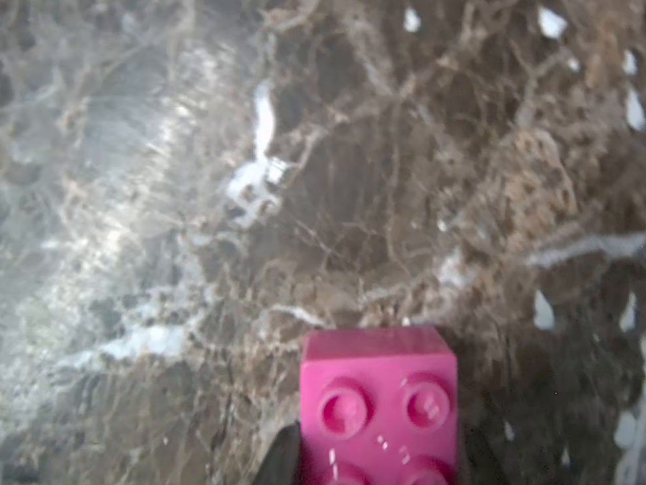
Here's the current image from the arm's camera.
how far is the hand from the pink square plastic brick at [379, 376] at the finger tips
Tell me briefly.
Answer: The gap is 1.9 cm.
